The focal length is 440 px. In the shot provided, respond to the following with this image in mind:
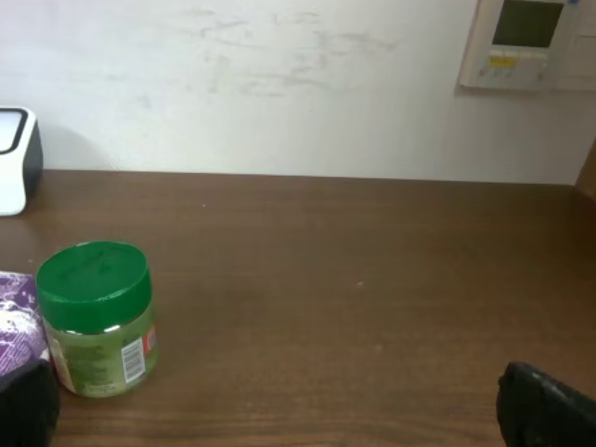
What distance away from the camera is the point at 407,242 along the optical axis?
0.51 meters

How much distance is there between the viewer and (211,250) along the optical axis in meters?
0.45

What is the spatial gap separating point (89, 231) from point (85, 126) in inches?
7.34

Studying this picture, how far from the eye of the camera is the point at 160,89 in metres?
0.56

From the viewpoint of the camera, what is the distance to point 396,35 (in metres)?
0.58

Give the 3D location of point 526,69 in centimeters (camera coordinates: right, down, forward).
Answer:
(31.8, -21.5, 62.6)

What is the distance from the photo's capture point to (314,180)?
2.106 ft

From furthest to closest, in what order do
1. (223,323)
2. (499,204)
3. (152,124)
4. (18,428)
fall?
1. (499,204)
2. (152,124)
3. (223,323)
4. (18,428)

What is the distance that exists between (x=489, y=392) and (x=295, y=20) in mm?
461

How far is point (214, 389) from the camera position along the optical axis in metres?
0.30

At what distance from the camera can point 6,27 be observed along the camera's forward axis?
1.633 feet

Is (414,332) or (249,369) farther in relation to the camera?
(414,332)

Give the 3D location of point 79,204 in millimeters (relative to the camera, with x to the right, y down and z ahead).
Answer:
(-260, -23, 506)

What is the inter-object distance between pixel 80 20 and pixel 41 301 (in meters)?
0.40

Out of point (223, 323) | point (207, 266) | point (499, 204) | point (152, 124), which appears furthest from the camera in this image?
point (499, 204)

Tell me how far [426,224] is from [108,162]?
1.419ft

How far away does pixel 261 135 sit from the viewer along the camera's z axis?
61.2 cm

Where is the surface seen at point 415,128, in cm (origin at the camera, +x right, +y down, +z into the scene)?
(17.0, -13.7, 64.5)

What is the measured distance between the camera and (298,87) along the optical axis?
58.8 cm

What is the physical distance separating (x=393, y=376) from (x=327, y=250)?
0.17 m

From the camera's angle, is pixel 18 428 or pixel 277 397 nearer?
pixel 18 428

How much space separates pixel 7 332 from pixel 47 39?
41.3 cm

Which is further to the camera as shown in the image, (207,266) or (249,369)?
(207,266)
